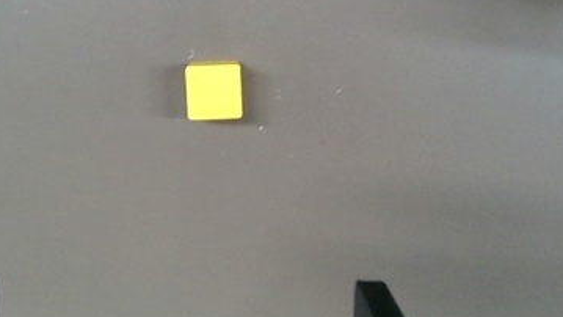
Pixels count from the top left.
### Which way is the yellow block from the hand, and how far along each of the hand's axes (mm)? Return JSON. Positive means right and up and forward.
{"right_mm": 6, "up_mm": 8, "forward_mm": 395}

